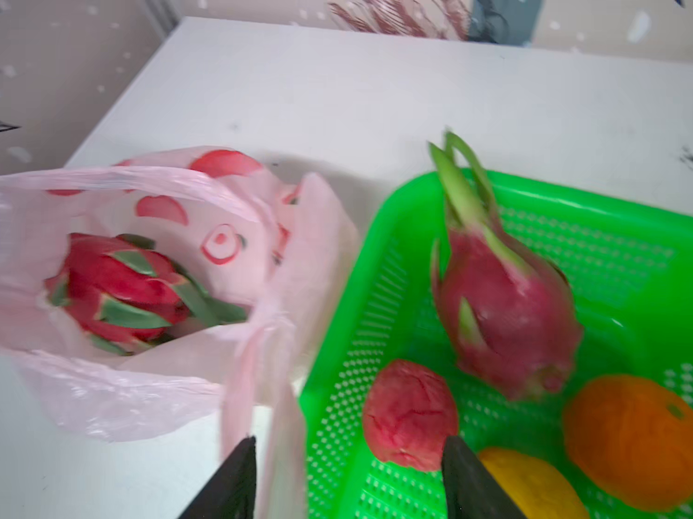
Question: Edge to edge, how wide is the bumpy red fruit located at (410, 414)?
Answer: 6.5 cm

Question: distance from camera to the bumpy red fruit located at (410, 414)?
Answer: 20.7 cm

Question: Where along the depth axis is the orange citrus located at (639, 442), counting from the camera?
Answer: 18.5 cm

